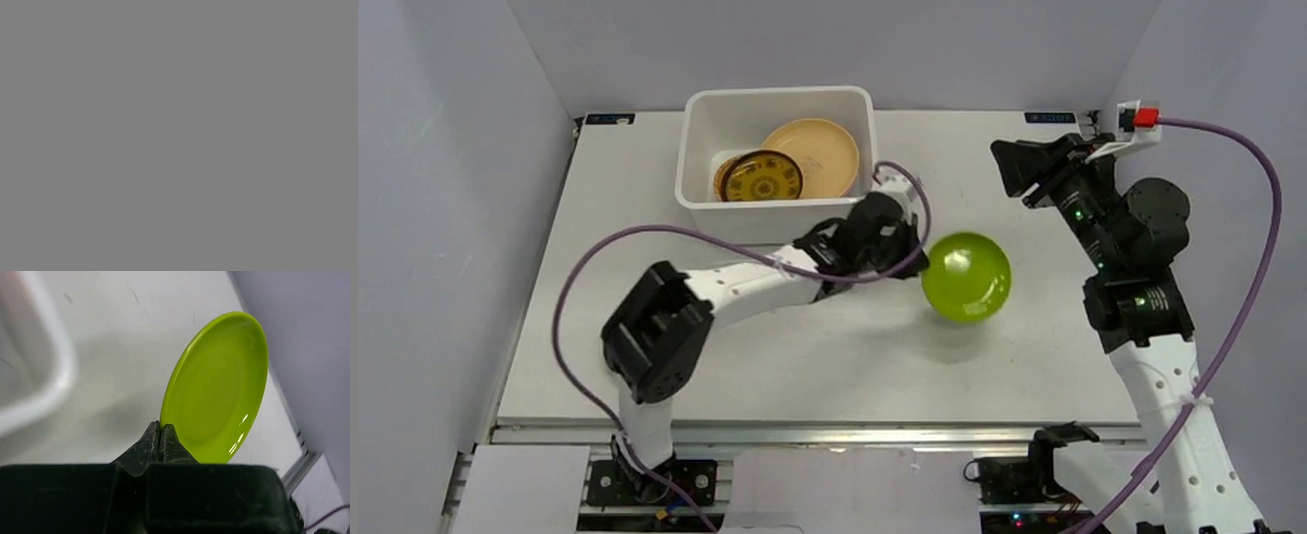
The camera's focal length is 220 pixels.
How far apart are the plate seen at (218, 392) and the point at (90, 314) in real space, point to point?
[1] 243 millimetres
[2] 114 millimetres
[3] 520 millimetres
1

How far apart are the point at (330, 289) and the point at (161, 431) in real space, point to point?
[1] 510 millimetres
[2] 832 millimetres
1

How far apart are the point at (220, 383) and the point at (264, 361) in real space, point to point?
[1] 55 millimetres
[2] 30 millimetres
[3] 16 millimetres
1

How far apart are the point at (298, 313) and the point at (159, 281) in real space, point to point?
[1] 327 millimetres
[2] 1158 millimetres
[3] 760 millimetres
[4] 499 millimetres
1

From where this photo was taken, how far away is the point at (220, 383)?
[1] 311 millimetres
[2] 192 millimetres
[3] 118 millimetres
2

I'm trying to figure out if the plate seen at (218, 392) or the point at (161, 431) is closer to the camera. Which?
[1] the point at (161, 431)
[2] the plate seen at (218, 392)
1

